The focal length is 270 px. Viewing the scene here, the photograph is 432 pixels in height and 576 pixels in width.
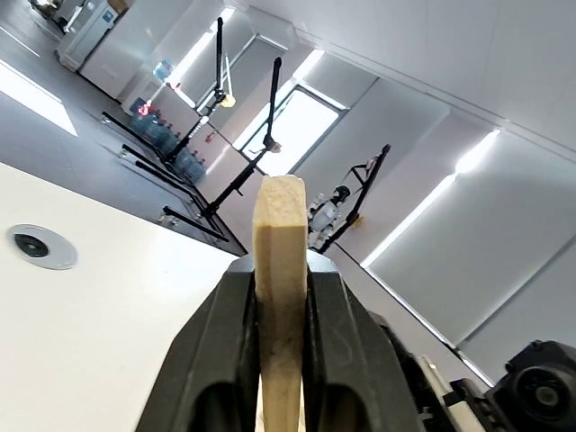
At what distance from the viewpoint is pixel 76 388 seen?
19.1 centimetres

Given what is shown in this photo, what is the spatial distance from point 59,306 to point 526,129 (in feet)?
9.980

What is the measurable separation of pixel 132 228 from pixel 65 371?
0.262m

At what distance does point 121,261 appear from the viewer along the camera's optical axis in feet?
1.110

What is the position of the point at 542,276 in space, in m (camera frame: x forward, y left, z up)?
(2.113, -1.972, -0.316)

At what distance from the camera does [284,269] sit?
66 mm

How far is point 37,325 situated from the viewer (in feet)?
0.668

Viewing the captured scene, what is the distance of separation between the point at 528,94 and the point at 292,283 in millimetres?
2795

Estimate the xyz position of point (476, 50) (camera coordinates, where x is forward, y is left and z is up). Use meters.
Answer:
(2.031, -1.407, 1.380)

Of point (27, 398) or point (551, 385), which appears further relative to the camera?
point (27, 398)

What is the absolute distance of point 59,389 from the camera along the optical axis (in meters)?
0.182

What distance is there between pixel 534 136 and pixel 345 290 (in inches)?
118.02

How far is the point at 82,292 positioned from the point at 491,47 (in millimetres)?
2718

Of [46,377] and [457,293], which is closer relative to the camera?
[46,377]

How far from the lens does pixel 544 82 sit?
182.2 centimetres

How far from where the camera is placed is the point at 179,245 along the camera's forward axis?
1.627 feet

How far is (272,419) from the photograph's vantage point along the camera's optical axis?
0.085m

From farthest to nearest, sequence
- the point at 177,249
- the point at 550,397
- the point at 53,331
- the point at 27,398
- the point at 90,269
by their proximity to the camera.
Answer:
the point at 177,249 → the point at 90,269 → the point at 53,331 → the point at 27,398 → the point at 550,397

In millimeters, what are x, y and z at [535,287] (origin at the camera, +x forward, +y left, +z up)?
(2118, -1919, -400)

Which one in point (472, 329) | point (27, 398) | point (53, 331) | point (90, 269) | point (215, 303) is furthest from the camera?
point (472, 329)

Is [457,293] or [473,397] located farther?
[457,293]

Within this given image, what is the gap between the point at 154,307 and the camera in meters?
0.316

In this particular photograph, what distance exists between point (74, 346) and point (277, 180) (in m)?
0.235
